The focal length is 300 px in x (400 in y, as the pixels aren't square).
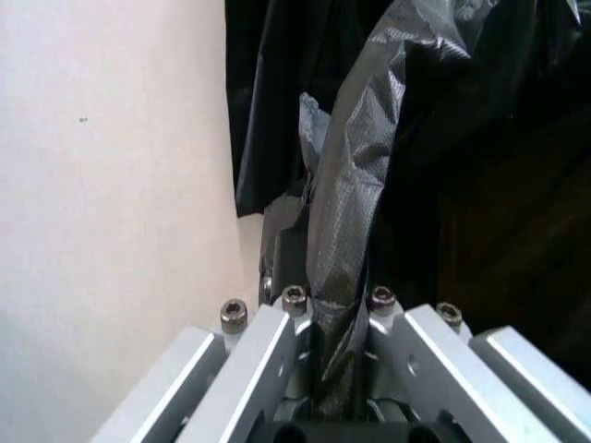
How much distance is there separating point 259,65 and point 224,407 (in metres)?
0.29

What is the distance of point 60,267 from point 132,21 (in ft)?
0.68

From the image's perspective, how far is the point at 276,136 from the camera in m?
0.33

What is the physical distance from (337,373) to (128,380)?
0.36 meters

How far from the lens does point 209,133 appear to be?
1.098ft

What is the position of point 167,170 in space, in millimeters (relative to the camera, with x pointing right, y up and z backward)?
(-139, 44, -330)

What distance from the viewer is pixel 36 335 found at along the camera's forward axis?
0.32 metres

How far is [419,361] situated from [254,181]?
0.28 m

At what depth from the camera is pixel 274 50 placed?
0.30 meters

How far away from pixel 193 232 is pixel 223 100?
118 mm

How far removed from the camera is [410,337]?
76 millimetres

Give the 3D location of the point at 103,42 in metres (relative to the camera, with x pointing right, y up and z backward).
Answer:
(-0.187, 0.133, -0.292)

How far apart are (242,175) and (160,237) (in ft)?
0.36

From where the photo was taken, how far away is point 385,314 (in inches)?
3.68

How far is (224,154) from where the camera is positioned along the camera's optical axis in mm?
344

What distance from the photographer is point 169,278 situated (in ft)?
1.16

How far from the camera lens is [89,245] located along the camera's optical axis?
0.32 metres

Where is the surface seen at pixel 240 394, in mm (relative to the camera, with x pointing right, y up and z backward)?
(-11, -27, -63)
